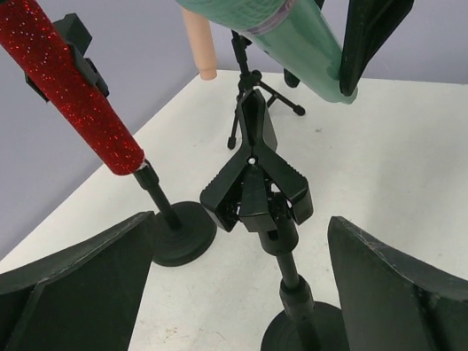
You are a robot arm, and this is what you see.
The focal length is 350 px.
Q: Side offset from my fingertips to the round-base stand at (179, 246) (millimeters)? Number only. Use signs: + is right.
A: -97
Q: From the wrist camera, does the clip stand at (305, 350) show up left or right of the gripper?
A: right
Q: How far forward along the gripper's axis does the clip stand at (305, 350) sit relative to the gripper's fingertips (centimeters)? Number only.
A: 0.6
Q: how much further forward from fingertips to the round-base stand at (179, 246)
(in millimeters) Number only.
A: 153
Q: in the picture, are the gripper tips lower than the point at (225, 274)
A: no
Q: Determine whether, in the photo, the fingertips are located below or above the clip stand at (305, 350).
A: above
